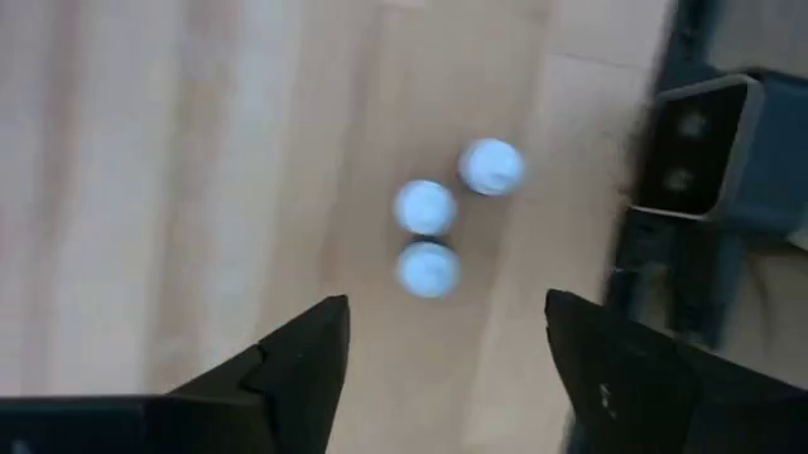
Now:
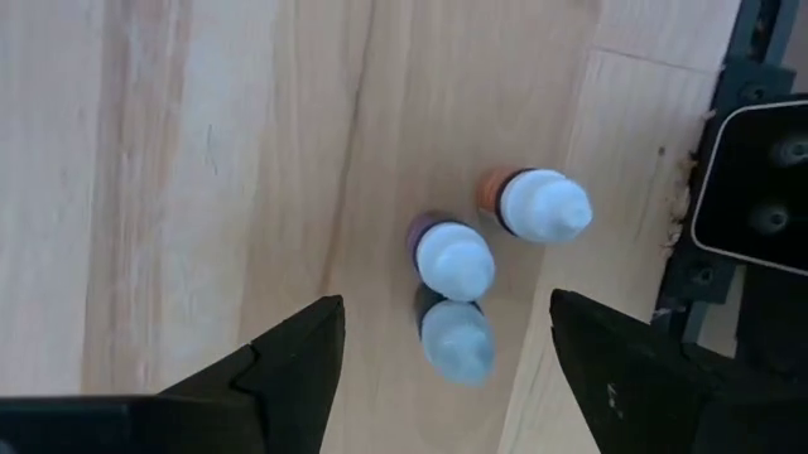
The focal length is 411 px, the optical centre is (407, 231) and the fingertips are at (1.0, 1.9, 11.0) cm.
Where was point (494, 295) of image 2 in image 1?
[467, 249]
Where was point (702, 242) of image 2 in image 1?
[647, 207]
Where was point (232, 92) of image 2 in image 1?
[269, 92]
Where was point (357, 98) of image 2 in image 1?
[362, 93]
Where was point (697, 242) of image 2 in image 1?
[642, 208]
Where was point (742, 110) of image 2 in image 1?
[665, 98]
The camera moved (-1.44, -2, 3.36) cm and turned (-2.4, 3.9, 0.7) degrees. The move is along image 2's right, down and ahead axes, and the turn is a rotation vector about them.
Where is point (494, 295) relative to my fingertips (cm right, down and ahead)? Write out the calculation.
Same point in image 1: (467, 249)
Lens distortion: small
Without the rotation = (467, 249) rotated by (2.4, -3.9, -0.7) degrees = (439, 231)
Disparity in y = 231 − 295 = -64 px
Pixels from centre = 231 − 231 = 0 px
Depth = (focal length × move down − pixels from centre × move ahead) / disparity = (411 × (-2) − 0 × 3.36) / (-64) = (-822 − 0) / (-64) = -822 / (-64) = 12.8 cm
Right of the camera = (x − centre x) × depth / focal length = (494 − 407) × 12.8 / 411 = 2.7 cm
Down from the camera = (y − centre y) × depth / focal length = (295 − 231) × 12.8 / 411 = 2.0 cm
Offset = (right, down, depth) − fingertips = (2.7, 2.0, 12.8) − (1.0, 1.9, 11.0) = (1.7, 0.1, 1.8) cm
Between the fingers? no
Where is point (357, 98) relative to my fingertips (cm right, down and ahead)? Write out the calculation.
Same point in image 1: (362, 93)
Lens distortion: small
Without the rotation = (362, 93) rotated by (2.4, -3.9, -0.7) degrees = (331, 73)
Disparity in x = 331 − 357 = -26 px
Pixels from centre = 331 − 407 = -76 px
Depth = (focal length × move right − pixels from centre × move ahead) / disparity = (411 × (-1.44) − (-76) × 3.36) / (-26) = (-591.84 − (-255.36)) / (-26) = -336.48 / (-26) = 12.9 cm
Right of the camera = (x − centre x) × depth / focal length = (357 − 407) × 12.9 / 411 = -1.6 cm
Down from the camera = (y − centre y) × depth / focal length = (98 − 231) × 12.9 / 411 = -4.2 cm
Offset = (right, down, depth) − fingertips = (-1.6, -4.2, 12.9) − (1.0, 1.9, 11.0) = (-2.6, -6.1, 1.9) cm
Between the fingers? no
